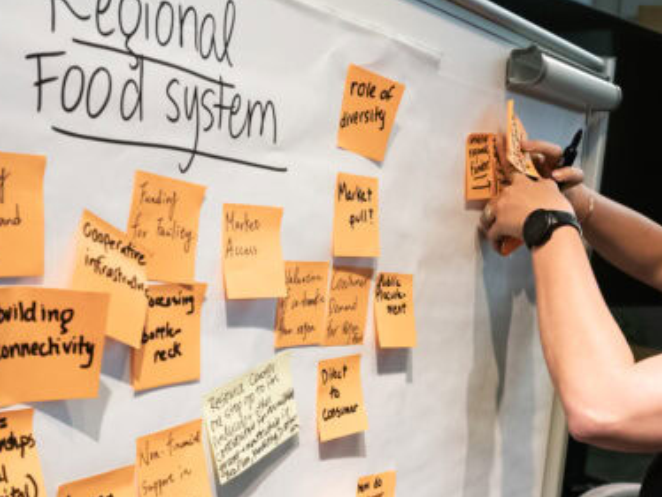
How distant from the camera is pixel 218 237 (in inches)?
31.6

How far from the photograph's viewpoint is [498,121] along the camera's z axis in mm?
1175

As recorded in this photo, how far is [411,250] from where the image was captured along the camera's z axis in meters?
1.05

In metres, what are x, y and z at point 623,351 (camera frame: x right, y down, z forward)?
(0.28, 0.10, 0.94)

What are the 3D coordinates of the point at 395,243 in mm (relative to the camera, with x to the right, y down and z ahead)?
(65, -5, 1020)

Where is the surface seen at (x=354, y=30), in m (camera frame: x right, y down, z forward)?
(0.02, -0.19, 0.91)

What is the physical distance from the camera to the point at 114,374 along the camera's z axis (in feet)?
2.42

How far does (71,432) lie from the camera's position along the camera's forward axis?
712 mm

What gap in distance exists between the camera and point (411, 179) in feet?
3.37

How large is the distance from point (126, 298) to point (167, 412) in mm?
103

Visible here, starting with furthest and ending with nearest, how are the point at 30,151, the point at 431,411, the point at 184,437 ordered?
the point at 431,411 > the point at 184,437 > the point at 30,151

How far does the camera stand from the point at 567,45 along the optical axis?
1.34m

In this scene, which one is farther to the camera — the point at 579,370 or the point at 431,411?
the point at 431,411

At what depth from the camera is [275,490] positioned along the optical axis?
2.96 feet

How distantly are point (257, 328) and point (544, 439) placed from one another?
0.73 m

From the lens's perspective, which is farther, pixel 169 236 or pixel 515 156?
pixel 515 156

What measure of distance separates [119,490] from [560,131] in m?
0.83

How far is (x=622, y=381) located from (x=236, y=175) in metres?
0.40

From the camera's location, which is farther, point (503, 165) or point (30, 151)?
point (503, 165)

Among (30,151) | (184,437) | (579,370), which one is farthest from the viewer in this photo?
(579,370)

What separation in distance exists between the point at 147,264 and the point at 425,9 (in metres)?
0.43

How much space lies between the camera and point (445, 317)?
3.71 ft

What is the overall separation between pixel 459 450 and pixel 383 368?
23 centimetres
